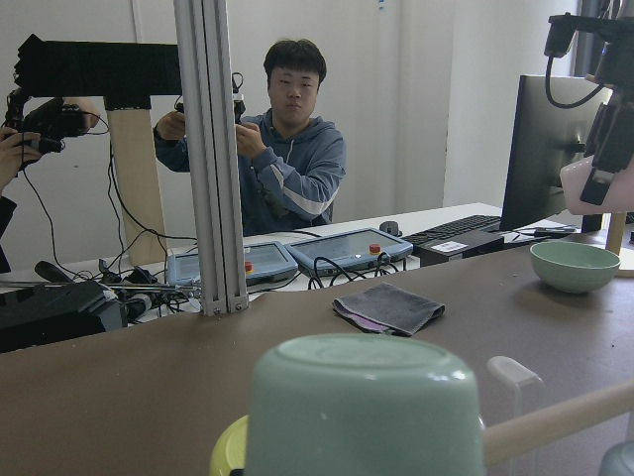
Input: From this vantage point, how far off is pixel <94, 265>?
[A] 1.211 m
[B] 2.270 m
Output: [A] 1.211 m
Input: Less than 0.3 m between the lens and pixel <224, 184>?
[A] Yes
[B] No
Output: [B] No
